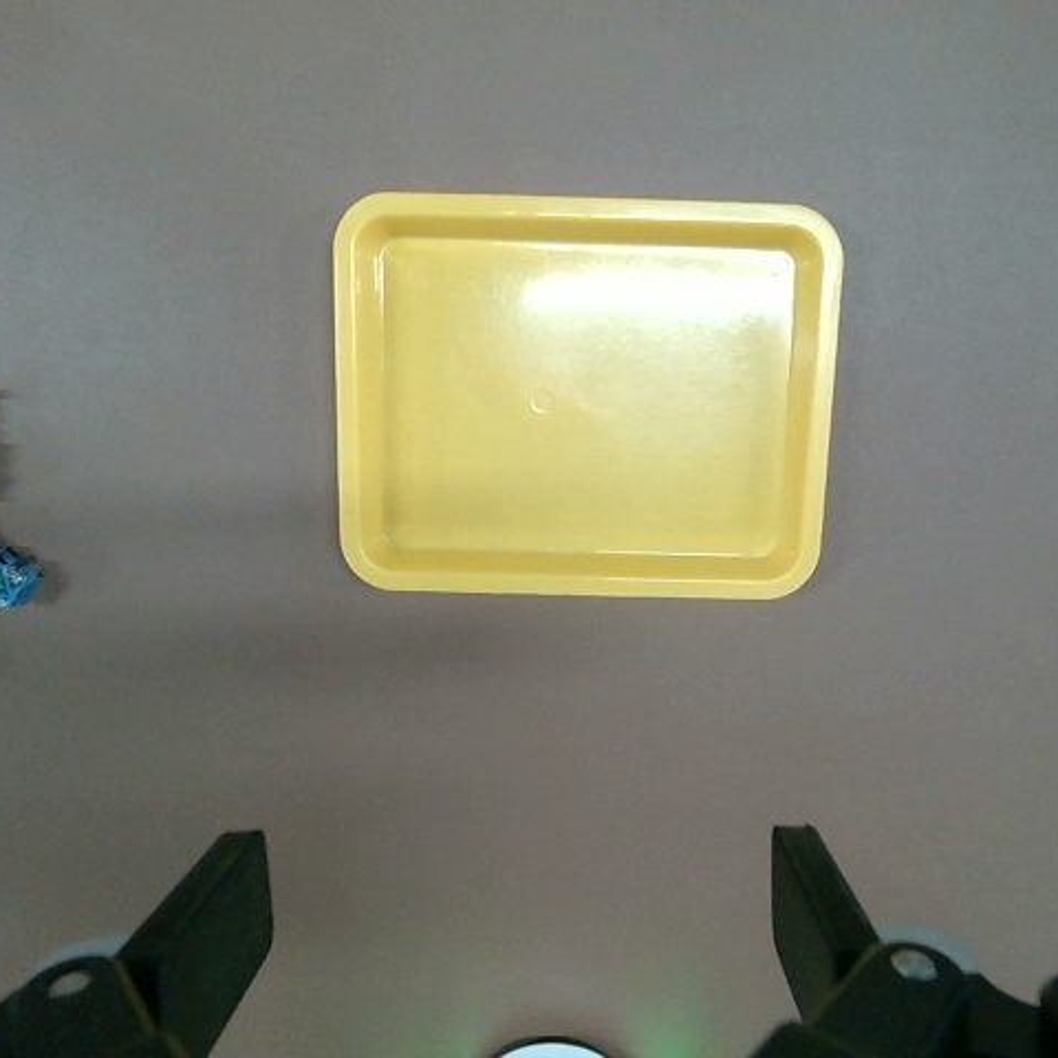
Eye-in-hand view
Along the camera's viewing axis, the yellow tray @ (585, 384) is 597 millimetres out.
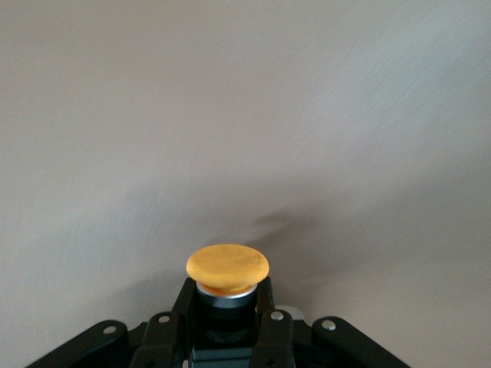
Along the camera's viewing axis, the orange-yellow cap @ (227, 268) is 131 millimetres out.
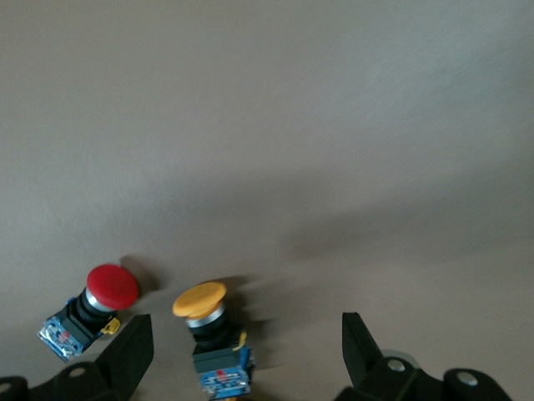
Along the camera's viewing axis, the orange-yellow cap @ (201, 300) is 224 millimetres out.
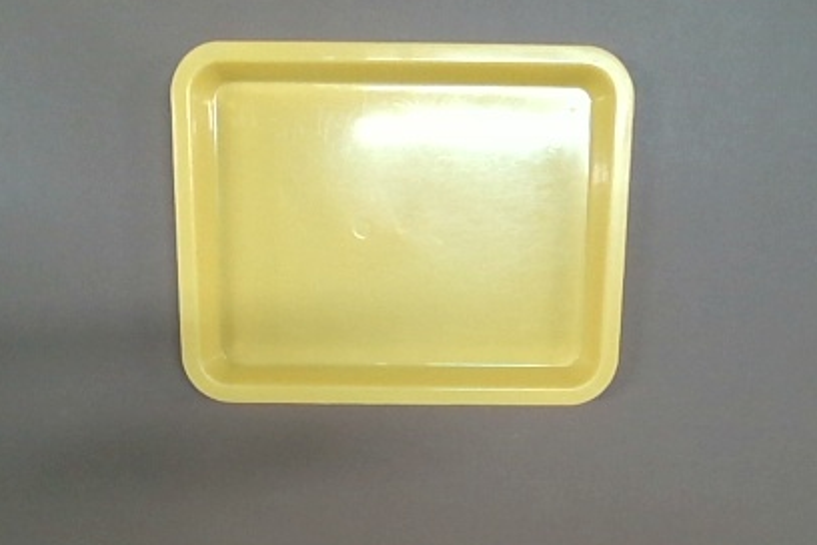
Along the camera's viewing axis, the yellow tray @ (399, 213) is 598 millimetres out.
